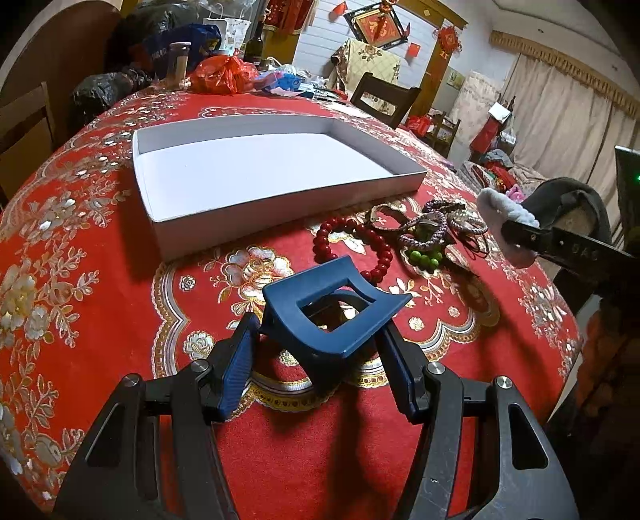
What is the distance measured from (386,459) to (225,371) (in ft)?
0.308

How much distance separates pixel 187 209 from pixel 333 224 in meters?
0.124

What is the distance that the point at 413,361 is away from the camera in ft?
0.257

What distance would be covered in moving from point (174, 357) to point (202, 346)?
0.017 metres

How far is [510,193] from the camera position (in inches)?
83.13

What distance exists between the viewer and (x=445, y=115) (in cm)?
280.3

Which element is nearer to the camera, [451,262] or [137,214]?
[137,214]

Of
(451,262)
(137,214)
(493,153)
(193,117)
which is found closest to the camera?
(137,214)

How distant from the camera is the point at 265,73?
590mm

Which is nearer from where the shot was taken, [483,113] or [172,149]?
[172,149]

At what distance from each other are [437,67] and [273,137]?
375.4 centimetres

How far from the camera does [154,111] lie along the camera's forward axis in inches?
14.86

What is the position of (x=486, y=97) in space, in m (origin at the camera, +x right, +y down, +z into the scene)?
(2.421, -2.335, 2.275)

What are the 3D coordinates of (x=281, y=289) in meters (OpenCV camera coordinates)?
(-0.016, 0.012, 0.110)

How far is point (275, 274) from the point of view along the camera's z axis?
161mm

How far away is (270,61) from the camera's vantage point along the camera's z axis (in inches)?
33.42

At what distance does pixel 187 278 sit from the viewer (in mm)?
140

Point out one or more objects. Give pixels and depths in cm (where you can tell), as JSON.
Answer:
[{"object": "table", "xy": [80, 280]}, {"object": "tray", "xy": [276, 219], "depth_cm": 18.5}]
